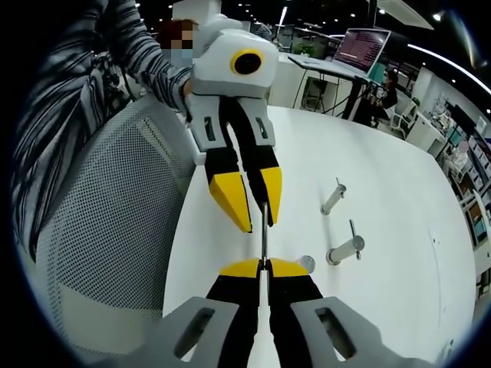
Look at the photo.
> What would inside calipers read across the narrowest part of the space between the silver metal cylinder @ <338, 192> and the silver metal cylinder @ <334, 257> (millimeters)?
~62 millimeters
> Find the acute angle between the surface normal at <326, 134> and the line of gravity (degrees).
~0°
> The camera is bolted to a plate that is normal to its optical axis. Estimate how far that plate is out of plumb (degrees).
~51°
